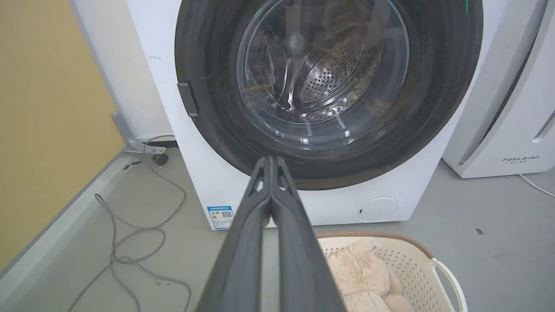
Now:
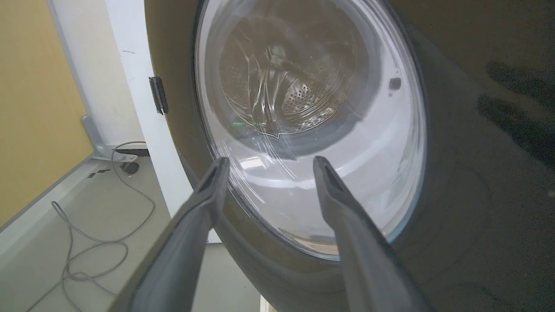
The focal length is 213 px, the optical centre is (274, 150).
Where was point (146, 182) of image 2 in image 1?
[176, 172]
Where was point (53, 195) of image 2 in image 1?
[95, 188]
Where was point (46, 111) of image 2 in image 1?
[81, 111]
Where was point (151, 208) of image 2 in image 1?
[182, 197]
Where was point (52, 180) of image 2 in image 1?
[93, 174]
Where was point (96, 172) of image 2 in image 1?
[130, 164]
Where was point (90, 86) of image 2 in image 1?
[117, 84]
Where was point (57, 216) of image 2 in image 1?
[100, 206]
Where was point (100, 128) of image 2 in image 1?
[130, 123]
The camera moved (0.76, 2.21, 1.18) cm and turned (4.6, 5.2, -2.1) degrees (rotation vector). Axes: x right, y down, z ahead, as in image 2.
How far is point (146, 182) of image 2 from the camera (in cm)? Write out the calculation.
Same point in image 1: (176, 172)
Lens distortion: small
With the camera's turn undone = (176, 172) rotated by (-4.6, -5.2, 2.1) degrees = (149, 187)
Shift in y = 187 - 182 = 5 px, too small to triangulate
Depth by eye ~ 89.7 cm
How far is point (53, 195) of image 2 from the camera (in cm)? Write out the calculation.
Same point in image 1: (95, 188)
Lens distortion: too large to triangulate
Depth by eye ~ 77.2 cm
